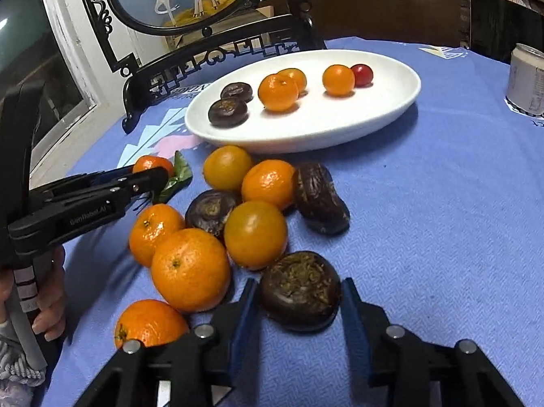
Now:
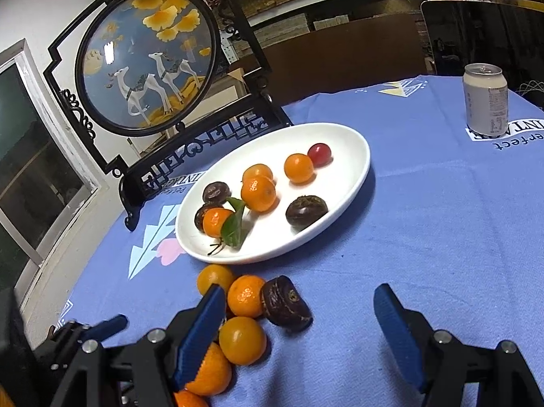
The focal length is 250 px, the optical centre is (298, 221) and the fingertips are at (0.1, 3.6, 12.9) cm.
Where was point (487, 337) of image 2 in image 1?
[537, 282]
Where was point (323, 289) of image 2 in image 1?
[363, 194]
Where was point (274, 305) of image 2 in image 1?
[315, 189]
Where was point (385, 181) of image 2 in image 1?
[429, 115]
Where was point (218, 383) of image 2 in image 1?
[214, 291]
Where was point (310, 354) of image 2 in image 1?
[345, 268]
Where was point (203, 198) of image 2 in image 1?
[221, 95]
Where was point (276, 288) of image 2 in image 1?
[320, 169]
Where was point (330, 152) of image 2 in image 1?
[372, 75]
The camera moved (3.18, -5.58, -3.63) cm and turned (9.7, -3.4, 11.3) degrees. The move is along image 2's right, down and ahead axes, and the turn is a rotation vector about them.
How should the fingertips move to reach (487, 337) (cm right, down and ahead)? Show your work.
Same point in image 1: (537, 282)
Lens distortion: too large to triangulate
Depth by eye ≈ 11.7 cm
Right of the camera ≈ 12.6 cm
Down from the camera ≈ 7.8 cm
From the fingertips = (right, down, depth) - fingertips = (12.6, 7.8, 11.7) - (0.1, 3.6, 12.9) = (12.5, 4.2, -1.2) cm
Between the fingers? no
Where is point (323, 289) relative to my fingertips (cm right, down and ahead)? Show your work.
Same point in image 1: (363, 194)
Lens distortion: small
With the camera's turn undone = (363, 194) rotated by (-9.7, 3.4, -11.3) degrees = (376, 222)
Shift in y = 222 - 289 = -67 px
Pixels from centre = 222 - 221 = 1 px
Depth = (focal length · move down - pixels from centre · move ahead) / shift = (250 · (-5.58) - 1 · (-3.63)) / (-67) = (-1395 - (-3.63)) / (-67) = -1391.37 / (-67) = 20.8 cm
Right of the camera ≈ 2.1 cm
Down from the camera ≈ 5.9 cm
From the fingertips = (right, down, depth) - fingertips = (2.1, 5.9, 20.8) - (0.1, 3.6, 12.9) = (2.0, 2.3, 7.9) cm
Between the fingers? no
